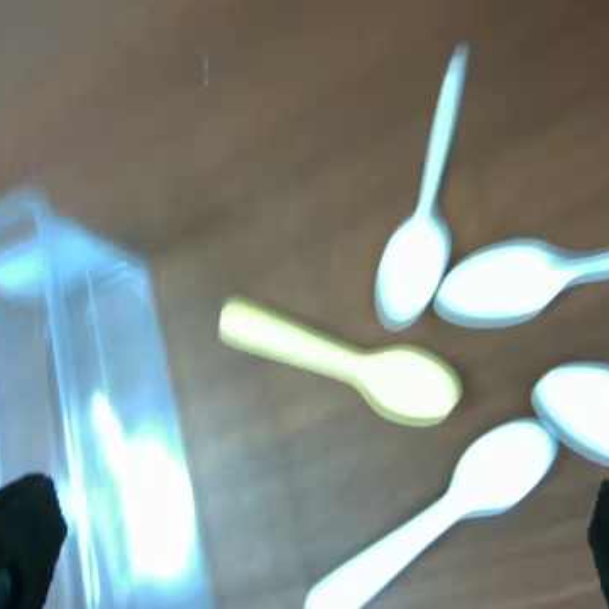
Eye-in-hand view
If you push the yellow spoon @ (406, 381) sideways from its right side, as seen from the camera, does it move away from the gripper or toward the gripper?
toward the gripper

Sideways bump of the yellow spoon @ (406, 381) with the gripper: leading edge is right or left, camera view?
right

